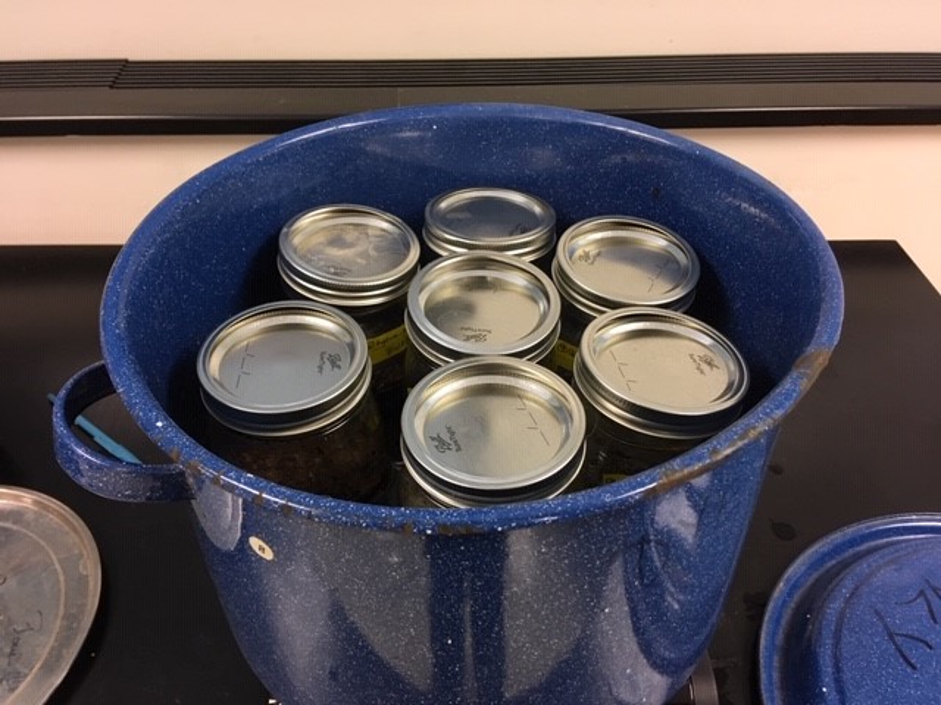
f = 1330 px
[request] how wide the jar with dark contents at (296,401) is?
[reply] Close to 8.2 centimetres.
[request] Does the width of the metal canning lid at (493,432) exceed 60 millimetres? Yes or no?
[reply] yes
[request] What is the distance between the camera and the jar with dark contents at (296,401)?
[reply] It's about 57.5 centimetres away.
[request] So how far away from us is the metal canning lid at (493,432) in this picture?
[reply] Looks like 57.7 centimetres.
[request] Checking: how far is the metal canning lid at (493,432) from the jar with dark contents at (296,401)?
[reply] I'd say 8.6 centimetres.
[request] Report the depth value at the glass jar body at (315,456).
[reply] It's about 58.9 centimetres away.
